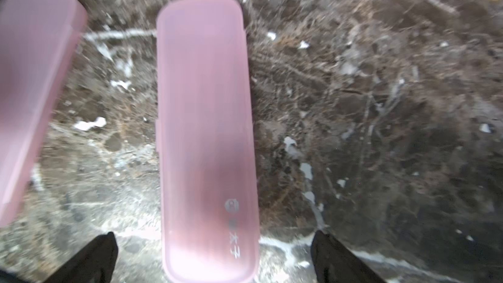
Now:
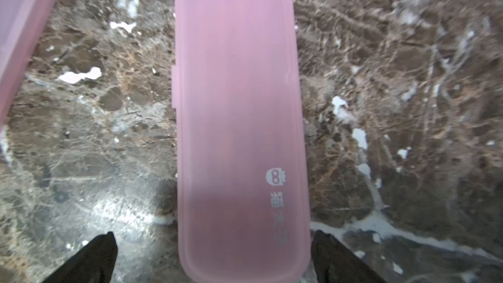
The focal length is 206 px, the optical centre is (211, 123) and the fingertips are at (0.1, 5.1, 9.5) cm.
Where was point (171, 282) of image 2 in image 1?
out of view
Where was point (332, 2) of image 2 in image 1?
[285, 58]
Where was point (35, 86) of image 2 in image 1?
[58, 132]
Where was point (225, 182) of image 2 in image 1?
[195, 209]
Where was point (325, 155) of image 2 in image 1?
[278, 184]
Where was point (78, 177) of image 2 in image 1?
[90, 202]
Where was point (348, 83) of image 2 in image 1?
[297, 126]
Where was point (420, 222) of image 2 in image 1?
[355, 238]
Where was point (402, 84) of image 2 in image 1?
[342, 125]
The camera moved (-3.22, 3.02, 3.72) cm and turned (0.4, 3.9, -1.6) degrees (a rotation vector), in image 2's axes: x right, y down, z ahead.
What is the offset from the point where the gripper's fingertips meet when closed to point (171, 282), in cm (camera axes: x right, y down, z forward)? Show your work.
Same point in image 1: out of view, so can't triangulate
Estimated depth ~ 12.8 cm
Right of the camera ~ -2.5 cm
Down from the camera ~ 9.2 cm
From the fingertips = (right, down, depth) - fingertips = (-2.5, 9.2, 12.8) - (0.1, 5.1, 9.5) = (-2.6, 4.1, 3.3) cm
Between the fingers? no
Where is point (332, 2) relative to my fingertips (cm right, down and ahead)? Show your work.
Same point in image 1: (285, 58)
Lens distortion: small
Corrected for the turn = (285, 58) rotated by (-0.4, -3.9, 1.6) degrees = (271, 63)
Shift in x = 271 - 332 = -61 px
Pixels from centre = 271 - 211 = 60 px
Depth = (focal length * move right - pixels from centre * move ahead) / shift = (206 * (-3.22) - 60 * 3.72) / (-61) = (-663.32 - 223.2) / (-61) = -886.52 / (-61) = 14.5 cm
Right of the camera ~ 8.5 cm
Down from the camera ~ -8.0 cm
From the fingertips = (right, down, depth) - fingertips = (8.5, -8.0, 14.5) - (0.1, 5.1, 9.5) = (8.4, -13.1, 5.0) cm
Between the fingers? no
